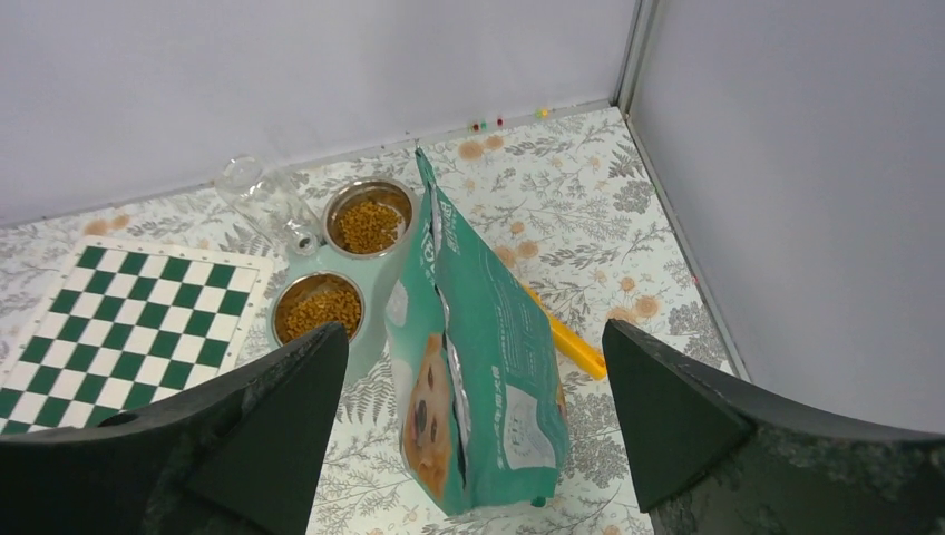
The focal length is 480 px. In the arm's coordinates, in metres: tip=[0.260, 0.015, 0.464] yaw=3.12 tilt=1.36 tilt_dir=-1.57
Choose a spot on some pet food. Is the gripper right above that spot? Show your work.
Pet food: at (477, 381)
Spot straight below the gripper: (500, 423)
Gap right in the picture ~ -0.011 m
Gap up in the picture ~ 0.021 m
Picture right, in the arm's axes = (cos(yaw), sin(yaw)) = (cos(3.12), sin(3.12)) = (-1.000, 0.022)
Picture up, in the arm's axes = (-sin(yaw), cos(yaw)) = (-0.022, -1.000)
Move = gap right * picture right + gap up * picture up = -0.011 * (-1.000, 0.022) + 0.021 * (-0.022, -1.000) = (0.011, -0.021) m
Goal = tip + move = (0.260, 0.015) + (0.011, -0.021) = (0.271, -0.006) m
Distance to move = sqrt(0.011**2 + (-0.021)**2) = 0.024 m
Lined up (within 0.02 m)? 0.024 >= 0.02, so no
